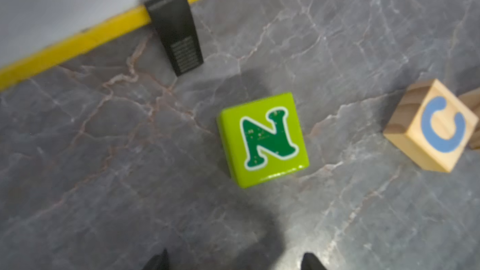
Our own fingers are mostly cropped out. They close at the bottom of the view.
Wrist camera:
horizontal and vertical TCP correction for the block at pixel (430, 126)	0.092 metres to the right, then 0.046 metres up
the block at pixel (430, 126) offset from the fingertips along pointing direction	0.032 metres
